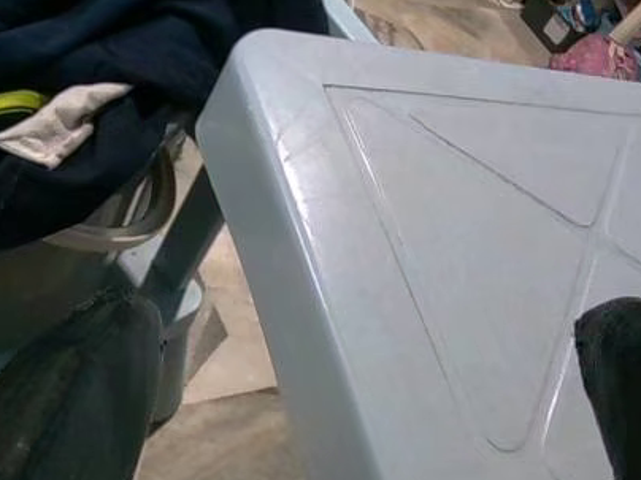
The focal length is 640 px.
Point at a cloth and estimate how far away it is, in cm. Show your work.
Pixel: (48, 135)
Opposite edges: (51, 100), (79, 146)
Span in pixels = √((79 - 51)² + (146 - 100)²) = 54 px
Physical span ≈ 3.0 cm
Depth = focal length · physical span / span in pixels = 640 · 3.0 / 54 = 35.6 cm
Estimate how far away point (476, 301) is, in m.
0.195
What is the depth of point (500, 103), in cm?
26.3
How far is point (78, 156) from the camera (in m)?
0.358
